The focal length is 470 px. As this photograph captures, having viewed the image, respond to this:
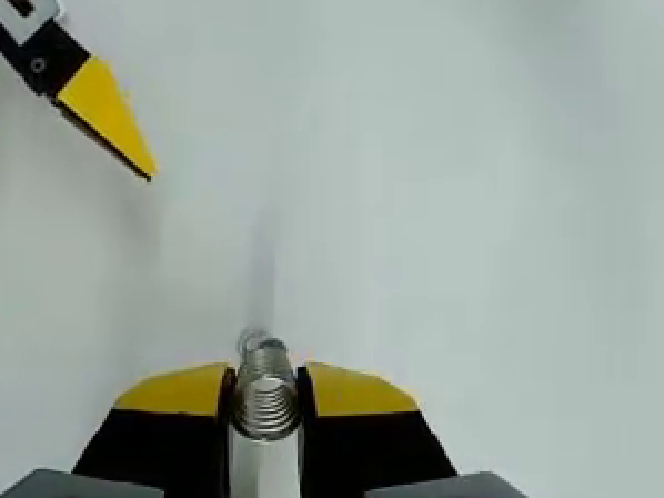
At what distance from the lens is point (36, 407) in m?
0.185

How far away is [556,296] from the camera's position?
26.5 cm

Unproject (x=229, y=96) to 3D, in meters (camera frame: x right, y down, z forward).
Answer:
(-0.054, -0.081, 0.239)

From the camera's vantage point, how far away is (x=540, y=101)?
0.963 feet

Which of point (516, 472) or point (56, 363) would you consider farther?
point (516, 472)

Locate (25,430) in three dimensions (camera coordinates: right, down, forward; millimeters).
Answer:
(-140, 96, 181)

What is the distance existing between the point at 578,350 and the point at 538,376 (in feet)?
0.118

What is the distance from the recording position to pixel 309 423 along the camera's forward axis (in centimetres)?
8.8

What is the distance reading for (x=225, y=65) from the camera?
24.2 cm

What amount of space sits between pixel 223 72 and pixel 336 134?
72 millimetres

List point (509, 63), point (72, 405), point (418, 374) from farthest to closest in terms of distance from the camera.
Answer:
point (509, 63) > point (418, 374) > point (72, 405)

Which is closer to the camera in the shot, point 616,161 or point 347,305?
point 347,305

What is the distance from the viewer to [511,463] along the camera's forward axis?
0.239 metres

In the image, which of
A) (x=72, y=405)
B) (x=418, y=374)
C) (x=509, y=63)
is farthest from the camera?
(x=509, y=63)

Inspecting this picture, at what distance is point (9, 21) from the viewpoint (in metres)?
0.122

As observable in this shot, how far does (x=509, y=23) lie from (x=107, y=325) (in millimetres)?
328

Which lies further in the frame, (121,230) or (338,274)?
(338,274)

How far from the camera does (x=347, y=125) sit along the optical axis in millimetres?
252

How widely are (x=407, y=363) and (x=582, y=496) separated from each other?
171 millimetres

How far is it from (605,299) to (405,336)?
0.491 feet

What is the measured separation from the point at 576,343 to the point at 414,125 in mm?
170

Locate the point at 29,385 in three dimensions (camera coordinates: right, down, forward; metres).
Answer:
(-0.139, 0.073, 0.186)

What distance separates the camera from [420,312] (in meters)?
0.242
